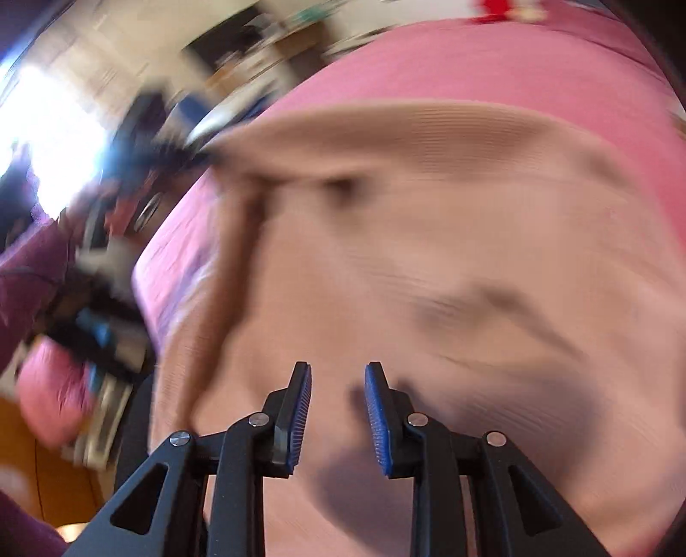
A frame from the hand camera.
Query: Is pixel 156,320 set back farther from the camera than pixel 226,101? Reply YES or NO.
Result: NO
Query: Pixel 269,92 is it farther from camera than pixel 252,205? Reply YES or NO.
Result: YES
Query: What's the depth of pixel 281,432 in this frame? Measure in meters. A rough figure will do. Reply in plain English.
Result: Roughly 0.07 metres.
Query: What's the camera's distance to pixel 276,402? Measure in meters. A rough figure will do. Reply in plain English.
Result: 0.09 metres from the camera.
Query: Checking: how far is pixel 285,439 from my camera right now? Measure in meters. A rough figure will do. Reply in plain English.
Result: It's roughly 0.07 metres from the lens.
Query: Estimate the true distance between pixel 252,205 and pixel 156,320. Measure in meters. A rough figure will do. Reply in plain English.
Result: 0.31 metres
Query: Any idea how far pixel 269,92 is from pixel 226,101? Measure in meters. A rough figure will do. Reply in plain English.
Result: 0.27 metres or so.
